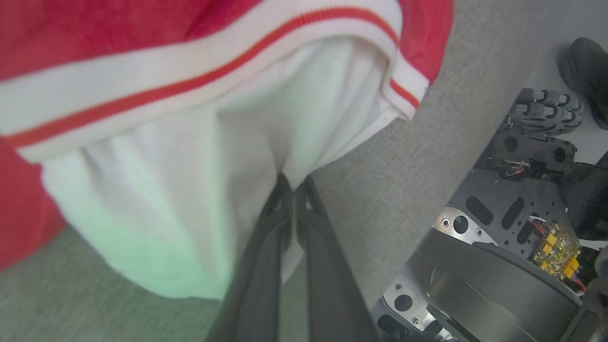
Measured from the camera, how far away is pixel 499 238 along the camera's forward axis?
15.80 inches

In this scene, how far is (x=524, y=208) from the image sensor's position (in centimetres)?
40.0

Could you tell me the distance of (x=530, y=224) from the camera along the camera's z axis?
1.339 ft
